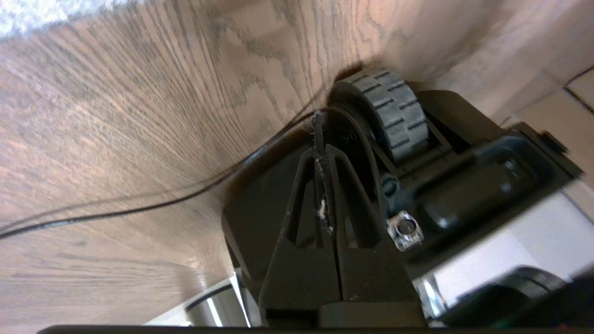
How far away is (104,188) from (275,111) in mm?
225

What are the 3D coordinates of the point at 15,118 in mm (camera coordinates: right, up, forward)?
(-212, 39, 224)

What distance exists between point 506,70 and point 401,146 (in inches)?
24.98

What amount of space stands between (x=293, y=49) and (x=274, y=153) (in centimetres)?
20.1

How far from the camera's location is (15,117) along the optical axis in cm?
22.4

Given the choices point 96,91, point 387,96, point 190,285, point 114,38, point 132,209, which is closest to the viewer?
point 114,38

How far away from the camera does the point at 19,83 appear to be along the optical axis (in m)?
0.207

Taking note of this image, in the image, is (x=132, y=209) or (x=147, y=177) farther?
(x=132, y=209)

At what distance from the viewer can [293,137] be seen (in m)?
0.487

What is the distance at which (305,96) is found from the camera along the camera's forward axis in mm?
409

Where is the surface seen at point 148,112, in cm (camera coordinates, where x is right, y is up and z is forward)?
(-14.4, 5.7, 29.1)

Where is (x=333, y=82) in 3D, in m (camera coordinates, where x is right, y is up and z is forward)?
(0.049, 0.122, 0.415)

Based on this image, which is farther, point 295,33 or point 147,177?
point 147,177

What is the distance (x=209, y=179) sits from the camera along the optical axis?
45.8 cm

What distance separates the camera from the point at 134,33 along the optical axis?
222mm

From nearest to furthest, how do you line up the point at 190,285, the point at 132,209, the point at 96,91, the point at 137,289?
the point at 96,91, the point at 132,209, the point at 137,289, the point at 190,285

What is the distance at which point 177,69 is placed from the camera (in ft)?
0.881

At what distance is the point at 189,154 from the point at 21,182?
16.1 centimetres

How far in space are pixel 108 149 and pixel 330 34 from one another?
0.263 metres

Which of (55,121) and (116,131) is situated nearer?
(55,121)

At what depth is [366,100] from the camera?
33.7 centimetres

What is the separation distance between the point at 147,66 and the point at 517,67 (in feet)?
2.959

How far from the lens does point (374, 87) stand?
0.343 m
